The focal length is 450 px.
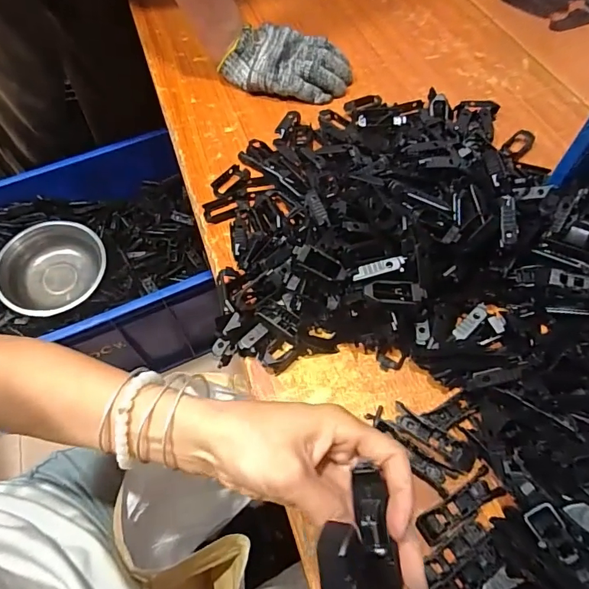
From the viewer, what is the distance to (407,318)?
40.0 cm

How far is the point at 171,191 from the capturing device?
1.038 meters

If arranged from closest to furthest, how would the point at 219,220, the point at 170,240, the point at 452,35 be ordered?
the point at 219,220 < the point at 452,35 < the point at 170,240

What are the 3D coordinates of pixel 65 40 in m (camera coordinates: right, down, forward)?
(-0.435, -0.483, 0.799)

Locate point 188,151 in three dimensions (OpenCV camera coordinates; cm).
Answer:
(-13.2, -17.7, 53.6)

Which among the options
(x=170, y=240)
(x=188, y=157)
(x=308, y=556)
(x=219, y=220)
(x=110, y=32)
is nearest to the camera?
(x=308, y=556)

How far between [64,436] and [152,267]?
652 mm

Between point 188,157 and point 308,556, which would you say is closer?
point 308,556

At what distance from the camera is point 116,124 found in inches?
38.99

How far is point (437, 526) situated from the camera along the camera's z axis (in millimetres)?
341

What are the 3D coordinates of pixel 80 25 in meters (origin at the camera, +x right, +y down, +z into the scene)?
(-0.391, -0.494, 0.770)

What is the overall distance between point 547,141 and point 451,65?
16.9 centimetres

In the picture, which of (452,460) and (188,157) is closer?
(452,460)

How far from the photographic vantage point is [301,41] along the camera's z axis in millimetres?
564

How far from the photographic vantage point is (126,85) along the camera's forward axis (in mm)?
908

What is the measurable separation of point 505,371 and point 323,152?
29.5cm

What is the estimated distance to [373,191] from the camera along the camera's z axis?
42.3 centimetres

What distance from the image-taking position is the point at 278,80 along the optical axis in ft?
1.821

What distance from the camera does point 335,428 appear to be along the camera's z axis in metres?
0.253

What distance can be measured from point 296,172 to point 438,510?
13.51 inches

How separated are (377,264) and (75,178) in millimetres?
867

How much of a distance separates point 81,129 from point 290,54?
798 mm

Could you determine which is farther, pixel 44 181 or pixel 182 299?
pixel 44 181
